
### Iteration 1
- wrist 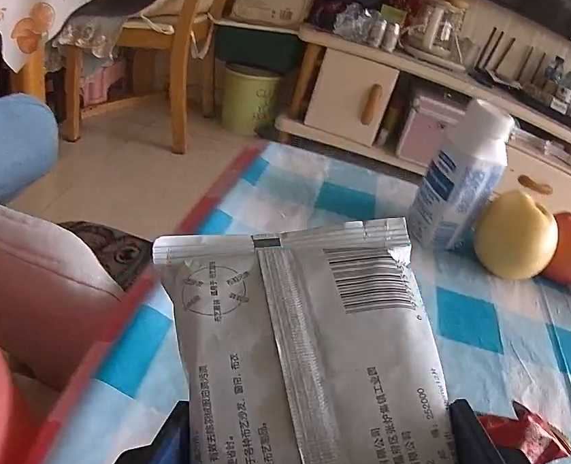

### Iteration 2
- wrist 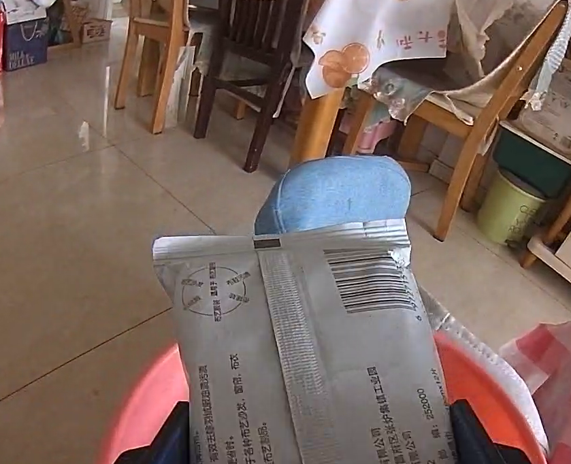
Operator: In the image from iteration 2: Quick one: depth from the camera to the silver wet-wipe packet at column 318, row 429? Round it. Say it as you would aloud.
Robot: Four inches.
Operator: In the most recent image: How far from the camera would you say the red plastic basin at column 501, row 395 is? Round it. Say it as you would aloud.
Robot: Eight inches.
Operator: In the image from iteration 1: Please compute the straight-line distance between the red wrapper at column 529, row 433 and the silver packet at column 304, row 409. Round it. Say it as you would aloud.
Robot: Six inches.
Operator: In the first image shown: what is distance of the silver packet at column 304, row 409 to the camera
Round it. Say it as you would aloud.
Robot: Four inches.
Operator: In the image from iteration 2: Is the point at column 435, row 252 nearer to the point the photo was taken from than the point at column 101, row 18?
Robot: Yes.
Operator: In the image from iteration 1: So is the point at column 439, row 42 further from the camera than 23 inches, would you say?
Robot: Yes.
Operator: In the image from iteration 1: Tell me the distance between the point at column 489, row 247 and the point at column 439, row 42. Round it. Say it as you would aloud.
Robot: Forty-six inches.
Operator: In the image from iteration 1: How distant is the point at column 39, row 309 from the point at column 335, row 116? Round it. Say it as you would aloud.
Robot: Fifty inches.
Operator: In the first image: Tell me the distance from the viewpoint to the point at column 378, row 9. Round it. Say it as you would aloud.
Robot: Fifty-one inches.
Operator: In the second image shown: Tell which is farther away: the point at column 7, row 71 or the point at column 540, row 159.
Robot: The point at column 7, row 71.
